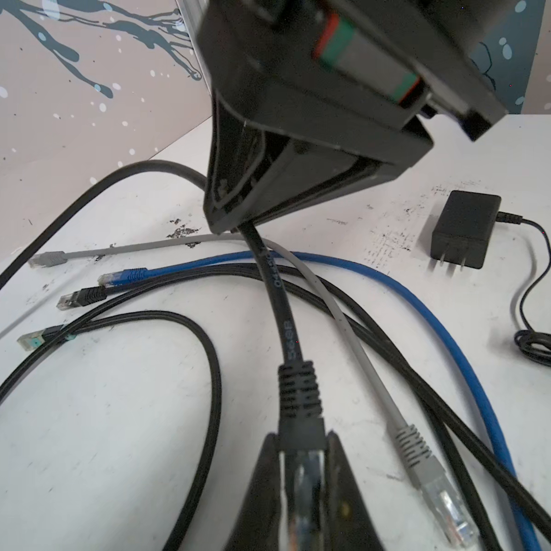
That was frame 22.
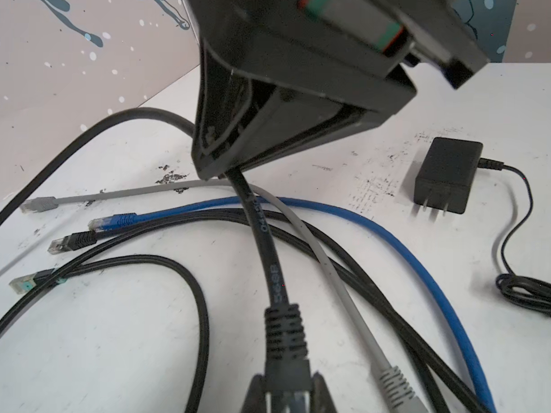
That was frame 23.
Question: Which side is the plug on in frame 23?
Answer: right

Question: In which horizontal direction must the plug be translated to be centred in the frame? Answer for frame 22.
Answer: left

